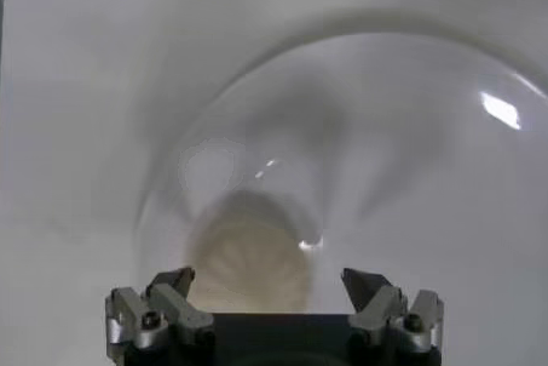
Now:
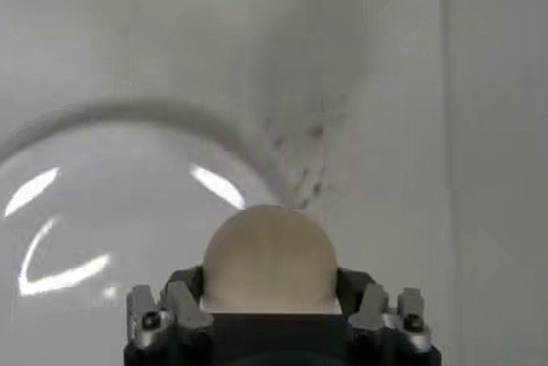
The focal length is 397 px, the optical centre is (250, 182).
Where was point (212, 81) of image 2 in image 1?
[505, 28]
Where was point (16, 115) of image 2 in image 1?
[256, 43]
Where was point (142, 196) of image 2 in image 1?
[391, 167]
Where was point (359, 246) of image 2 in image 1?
out of view
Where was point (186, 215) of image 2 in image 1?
[441, 199]
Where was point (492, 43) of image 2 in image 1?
out of view
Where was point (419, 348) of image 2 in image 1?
on the gripper
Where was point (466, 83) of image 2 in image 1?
out of view
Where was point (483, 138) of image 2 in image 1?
out of view
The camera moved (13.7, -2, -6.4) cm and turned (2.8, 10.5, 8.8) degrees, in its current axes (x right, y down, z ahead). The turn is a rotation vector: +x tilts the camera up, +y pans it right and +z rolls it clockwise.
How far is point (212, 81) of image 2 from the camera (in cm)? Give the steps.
Same point in image 1: (505, 28)
Lens distortion: small
Without the rotation = (505, 28) rotated by (-2.8, -10.5, -8.8) degrees = (387, 34)
Parallax in x = 387 - 212 = 175 px
Pixels from centre = 387 - 250 = 137 px
Depth = (focal length * move right - pixels from centre * move ahead) / parallax = (397 * 13.7 - 137 * (-6.4)) / 175 = (5438.9 - (-876.8)) / 175 = 6315.7 / 175 = 36.1 cm
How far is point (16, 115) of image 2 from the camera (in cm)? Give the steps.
Same point in image 1: (256, 43)
Lens distortion: small
Without the rotation = (256, 43) rotated by (-2.8, -10.5, -8.8) degrees = (163, 68)
Parallax in x = 163 - 16 = 147 px
Pixels from centre = 163 - 250 = -87 px
Depth = (focal length * move right - pixels from centre * move ahead) / parallax = (397 * 13.7 - (-87) * (-6.4)) / 147 = (5438.9 - 556.8) / 147 = 4882.1 / 147 = 33.2 cm
